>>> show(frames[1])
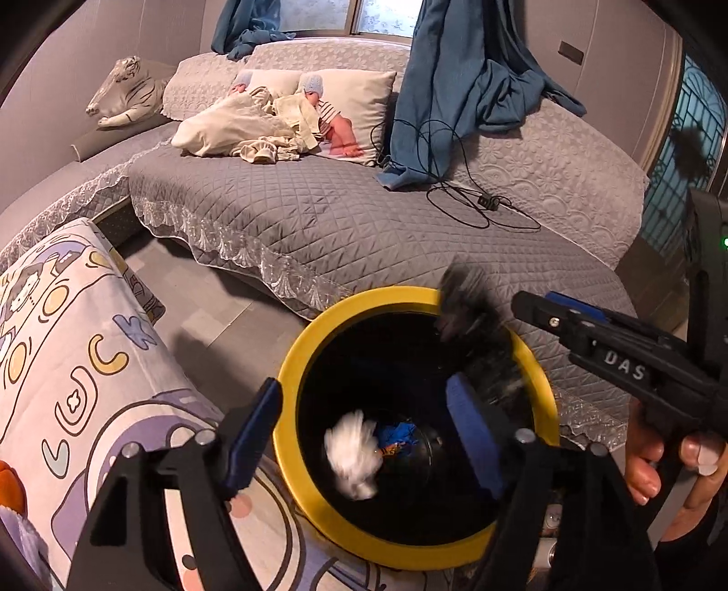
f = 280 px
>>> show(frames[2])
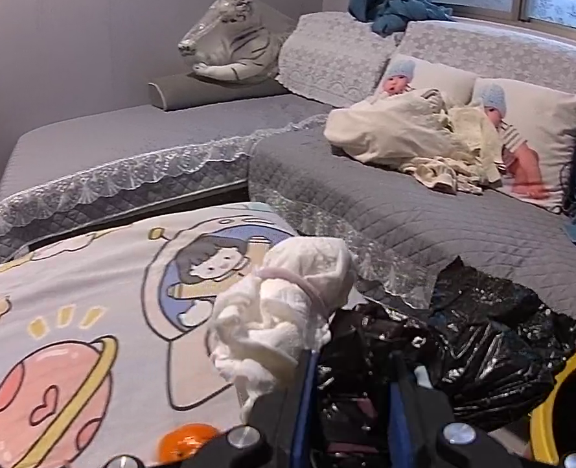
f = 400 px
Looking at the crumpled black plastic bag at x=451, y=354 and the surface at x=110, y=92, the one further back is the surface at x=110, y=92.
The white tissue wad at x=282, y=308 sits 13.1 cm from the camera.
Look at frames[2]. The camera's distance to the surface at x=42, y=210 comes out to 108.6 cm.
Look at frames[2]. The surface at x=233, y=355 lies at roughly 12.4 cm from the camera.
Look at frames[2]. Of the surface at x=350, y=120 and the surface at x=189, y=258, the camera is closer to the surface at x=189, y=258.
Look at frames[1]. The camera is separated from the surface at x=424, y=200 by 70.9 cm.
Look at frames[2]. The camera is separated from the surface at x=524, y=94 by 101.0 cm.
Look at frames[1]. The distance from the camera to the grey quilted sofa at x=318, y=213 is 57.9 cm.
